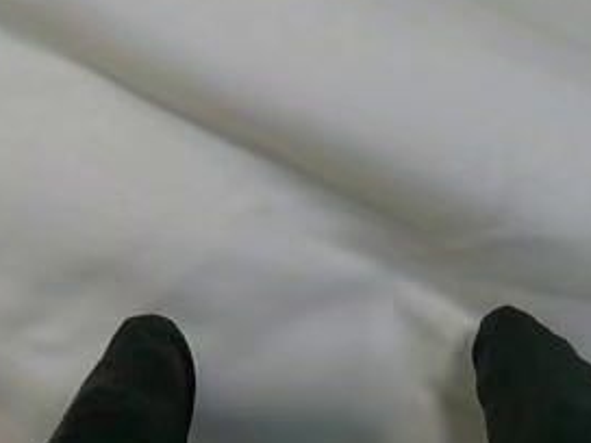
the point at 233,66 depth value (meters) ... 0.121
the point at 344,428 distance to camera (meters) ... 0.120
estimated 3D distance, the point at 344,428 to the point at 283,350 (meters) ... 0.014
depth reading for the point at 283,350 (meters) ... 0.117
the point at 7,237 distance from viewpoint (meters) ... 0.126
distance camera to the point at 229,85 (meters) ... 0.120
